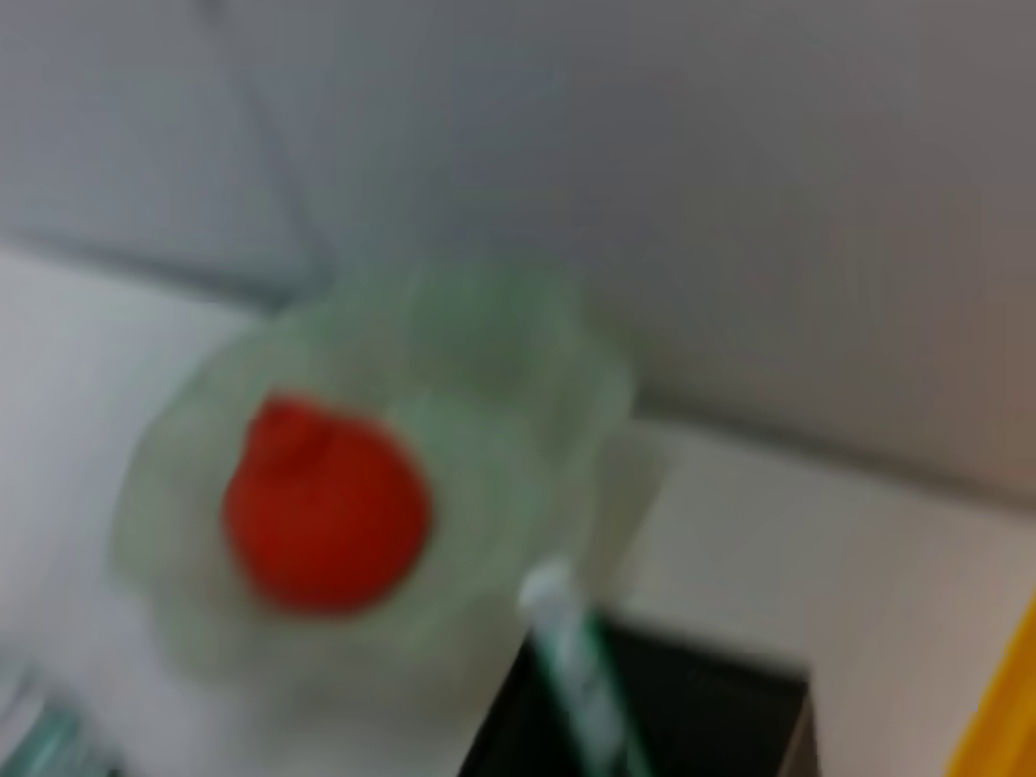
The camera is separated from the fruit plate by 18.4 inches.
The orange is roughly 3.2 inches across.
